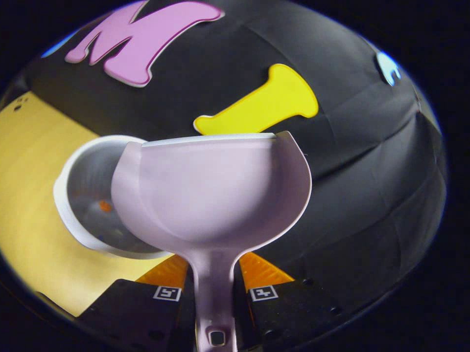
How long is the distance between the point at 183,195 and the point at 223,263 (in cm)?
8.9

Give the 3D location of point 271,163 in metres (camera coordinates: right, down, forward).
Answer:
(0.041, -0.015, 0.171)

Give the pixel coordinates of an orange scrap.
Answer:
[105,206]

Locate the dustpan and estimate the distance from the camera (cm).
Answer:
(213, 193), 15.7 cm

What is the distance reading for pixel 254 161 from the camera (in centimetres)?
17.0

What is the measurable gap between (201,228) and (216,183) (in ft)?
0.175

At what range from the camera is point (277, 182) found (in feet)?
0.541

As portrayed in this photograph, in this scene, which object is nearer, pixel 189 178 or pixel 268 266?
pixel 268 266

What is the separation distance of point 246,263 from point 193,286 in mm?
46

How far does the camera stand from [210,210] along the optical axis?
0.151 metres

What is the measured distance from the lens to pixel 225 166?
166mm

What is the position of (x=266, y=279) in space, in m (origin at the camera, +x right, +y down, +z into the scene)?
(0.023, 0.074, 0.078)

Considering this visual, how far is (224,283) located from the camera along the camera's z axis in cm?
7.9

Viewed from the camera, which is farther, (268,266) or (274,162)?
(274,162)

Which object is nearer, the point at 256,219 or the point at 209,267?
the point at 209,267

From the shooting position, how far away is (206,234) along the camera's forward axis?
0.140 m

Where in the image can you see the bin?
[88, 215]

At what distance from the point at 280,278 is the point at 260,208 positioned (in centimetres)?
8.6

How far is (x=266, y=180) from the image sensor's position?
6.49 inches

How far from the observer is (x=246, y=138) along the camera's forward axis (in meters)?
0.176
